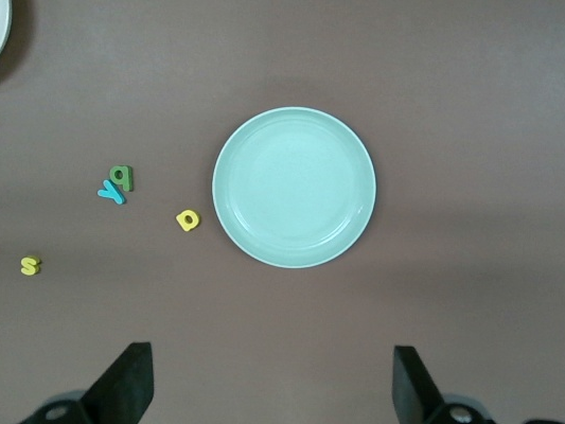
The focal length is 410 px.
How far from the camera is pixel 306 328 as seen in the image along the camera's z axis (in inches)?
22.25

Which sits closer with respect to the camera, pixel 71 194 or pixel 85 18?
pixel 85 18

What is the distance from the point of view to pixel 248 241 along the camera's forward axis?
52.8cm

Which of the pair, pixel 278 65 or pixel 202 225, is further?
pixel 202 225

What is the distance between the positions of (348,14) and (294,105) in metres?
0.124

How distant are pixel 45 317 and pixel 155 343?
0.513 feet

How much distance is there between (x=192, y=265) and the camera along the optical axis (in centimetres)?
55.5

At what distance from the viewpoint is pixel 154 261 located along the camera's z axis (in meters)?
0.557

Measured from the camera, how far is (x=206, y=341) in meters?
0.579

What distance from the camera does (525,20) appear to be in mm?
465

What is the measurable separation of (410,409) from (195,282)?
1.526ft

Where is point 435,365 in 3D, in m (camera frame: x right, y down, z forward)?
(0.214, 0.215, 0.566)

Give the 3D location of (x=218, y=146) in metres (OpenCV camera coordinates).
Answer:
(-0.079, -0.082, 0.519)

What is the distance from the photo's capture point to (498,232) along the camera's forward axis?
0.521 meters

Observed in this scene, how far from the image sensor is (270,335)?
1.874 feet

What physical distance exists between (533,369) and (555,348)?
43 mm

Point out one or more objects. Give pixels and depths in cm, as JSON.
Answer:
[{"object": "green plate", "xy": [295, 187], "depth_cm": 51.9}]

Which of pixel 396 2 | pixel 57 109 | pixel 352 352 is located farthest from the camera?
pixel 352 352
